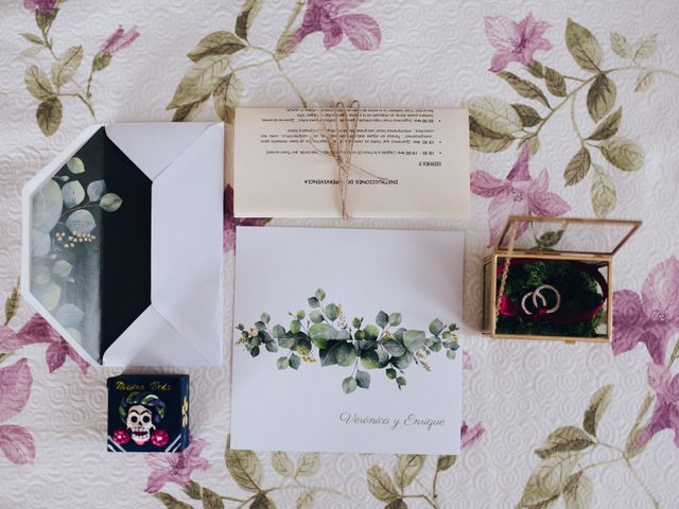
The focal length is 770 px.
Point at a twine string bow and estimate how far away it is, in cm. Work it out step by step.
Position in the image: (340, 143)
Edge pixels: (333, 103), (348, 217)
Size in pixels = √((348 − 333)² + (217 − 103)²) = 115 px
True size ≈ 8.1 cm
Depth = focal length × true size / size in pixels = 770 × 8.1 / 115 = 54.2 cm
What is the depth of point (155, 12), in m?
0.550
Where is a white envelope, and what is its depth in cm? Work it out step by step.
Position in the image: (170, 244)
Edge pixels: (161, 365), (163, 123)
Size in pixels = √((163 − 161)² + (365 − 123)²) = 242 px
True size ≈ 16.8 cm
Depth = focal length × true size / size in pixels = 770 × 16.8 / 242 = 53.5 cm
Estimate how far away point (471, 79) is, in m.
0.543
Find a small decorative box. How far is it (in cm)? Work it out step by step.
Position in the image: (553, 279)
Edge pixels: (484, 320), (640, 225)
Size in pixels = √((640 − 484)² + (320 − 225)²) = 183 px
True size ≈ 12.1 cm
Depth = focal length × true size / size in pixels = 770 × 12.1 / 183 = 50.9 cm
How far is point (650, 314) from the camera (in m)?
0.535
